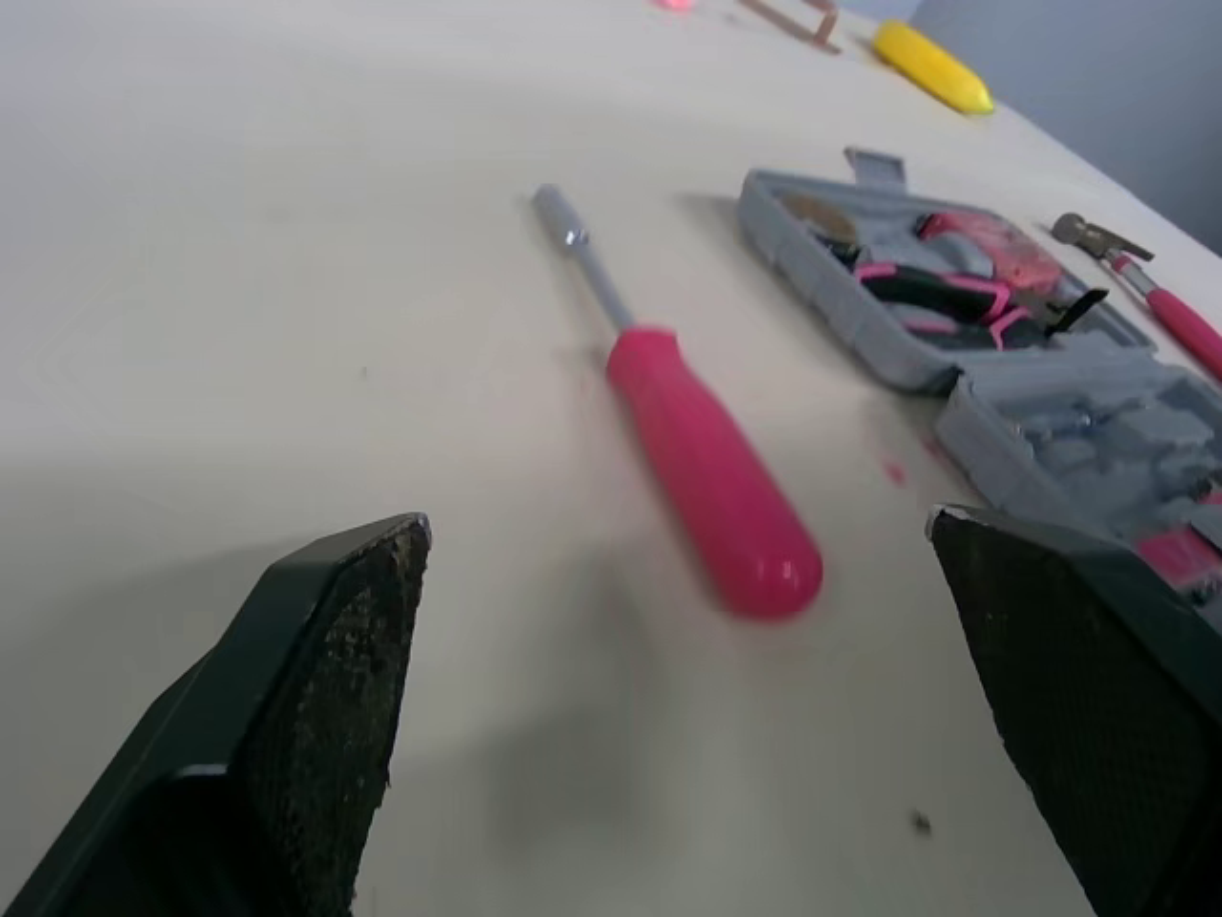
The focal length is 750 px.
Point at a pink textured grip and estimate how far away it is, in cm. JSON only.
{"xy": [753, 543], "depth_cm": 15.2}
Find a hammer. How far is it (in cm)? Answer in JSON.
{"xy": [1100, 243], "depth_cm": 50.2}
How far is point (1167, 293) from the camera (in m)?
0.455
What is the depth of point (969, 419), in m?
0.229
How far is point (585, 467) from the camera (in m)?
0.171
